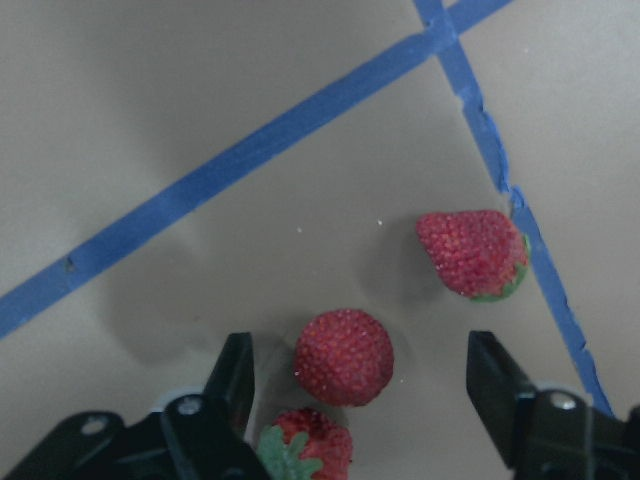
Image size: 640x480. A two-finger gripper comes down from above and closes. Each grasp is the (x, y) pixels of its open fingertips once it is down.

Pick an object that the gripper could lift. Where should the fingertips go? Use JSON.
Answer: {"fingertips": [[434, 317], [489, 179]]}

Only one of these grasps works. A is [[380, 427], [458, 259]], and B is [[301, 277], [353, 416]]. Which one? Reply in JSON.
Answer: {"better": "B", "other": "misses"}

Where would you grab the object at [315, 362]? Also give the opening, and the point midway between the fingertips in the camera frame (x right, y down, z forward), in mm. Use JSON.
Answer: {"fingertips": [[269, 399], [395, 296]], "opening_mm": 55, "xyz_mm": [2, 37, 159]}

